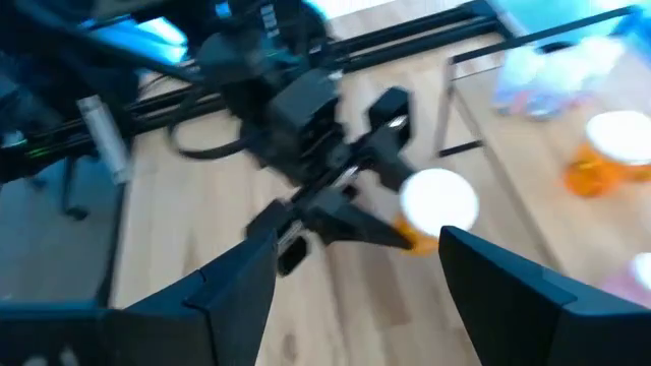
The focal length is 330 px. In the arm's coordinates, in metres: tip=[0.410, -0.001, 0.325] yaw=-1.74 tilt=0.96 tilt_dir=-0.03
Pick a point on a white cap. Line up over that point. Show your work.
White cap: at (439, 202)
Where the gripper would land: (395, 356)
Gap right in the picture ~ 0.042 m
Gap up in the picture ~ 0.066 m
Picture right, in the arm's axes = (cos(yaw), sin(yaw)) = (cos(-1.74), sin(-1.74)) = (-0.168, -0.986)
Picture up, in the arm's axes = (-sin(yaw), cos(yaw)) = (0.986, -0.168)
Move = gap right * picture right + gap up * picture up = 0.042 * (-0.168, -0.986) + 0.066 * (0.986, -0.168) = (0.058, -0.053) m
New position = tip + move = (0.410, -0.001) + (0.058, -0.053) = (0.468, -0.054) m
Distance to move = sqrt(0.058**2 + (-0.053)**2) = 0.079 m
Lined up before the move (within 0.02 m)? 0.079 >= 0.02, so no
